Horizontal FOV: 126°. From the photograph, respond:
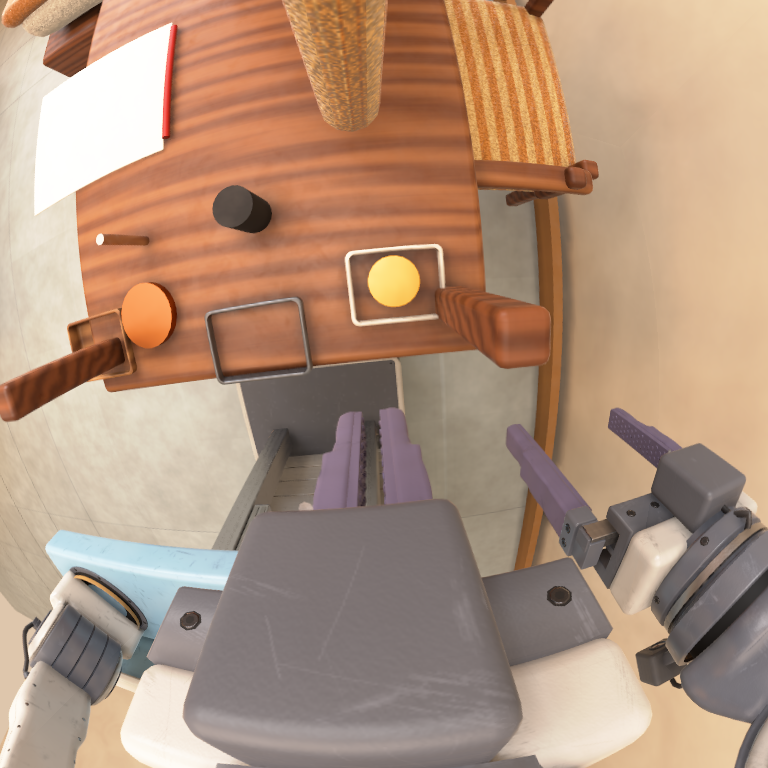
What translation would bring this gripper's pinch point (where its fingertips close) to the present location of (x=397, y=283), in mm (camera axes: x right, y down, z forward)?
(24, -159, 304)

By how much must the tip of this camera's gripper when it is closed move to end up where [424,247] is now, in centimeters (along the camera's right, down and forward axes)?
(6.3, -21.3, 30.1)

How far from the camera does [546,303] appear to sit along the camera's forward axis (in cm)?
121.1

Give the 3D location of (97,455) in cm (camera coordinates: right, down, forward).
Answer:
(-155.3, 38.8, 142.8)

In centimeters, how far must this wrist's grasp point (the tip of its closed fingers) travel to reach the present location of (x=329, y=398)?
98.0

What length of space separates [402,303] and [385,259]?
0.217 feet

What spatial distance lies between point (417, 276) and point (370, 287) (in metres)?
0.067

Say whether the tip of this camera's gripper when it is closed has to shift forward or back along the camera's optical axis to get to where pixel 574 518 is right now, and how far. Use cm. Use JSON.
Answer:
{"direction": "back", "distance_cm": 3.4}

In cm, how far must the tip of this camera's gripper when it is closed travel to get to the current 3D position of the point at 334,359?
37.7

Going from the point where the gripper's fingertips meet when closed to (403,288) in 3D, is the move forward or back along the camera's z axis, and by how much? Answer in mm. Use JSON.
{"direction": "forward", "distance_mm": 307}

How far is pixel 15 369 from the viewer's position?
4.075ft

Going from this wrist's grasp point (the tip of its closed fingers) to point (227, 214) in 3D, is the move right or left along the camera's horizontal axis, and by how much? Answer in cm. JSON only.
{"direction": "left", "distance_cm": 19.0}

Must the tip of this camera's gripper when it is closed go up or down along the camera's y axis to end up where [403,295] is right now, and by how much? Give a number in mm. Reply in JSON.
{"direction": "up", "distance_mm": 143}

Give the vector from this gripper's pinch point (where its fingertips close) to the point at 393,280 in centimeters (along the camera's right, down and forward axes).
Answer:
(1.9, -16.3, 30.3)

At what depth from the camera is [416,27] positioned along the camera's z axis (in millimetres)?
354

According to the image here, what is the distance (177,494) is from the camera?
1507 mm

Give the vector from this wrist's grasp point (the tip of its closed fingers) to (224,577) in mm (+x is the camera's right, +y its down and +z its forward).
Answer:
(-149, 167, 112)

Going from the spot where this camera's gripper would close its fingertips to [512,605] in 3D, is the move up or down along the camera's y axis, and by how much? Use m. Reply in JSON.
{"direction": "down", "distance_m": 0.018}

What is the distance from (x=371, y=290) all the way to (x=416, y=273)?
6.7cm

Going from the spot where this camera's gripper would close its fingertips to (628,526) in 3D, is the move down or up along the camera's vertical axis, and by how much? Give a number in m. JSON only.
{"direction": "down", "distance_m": 0.039}
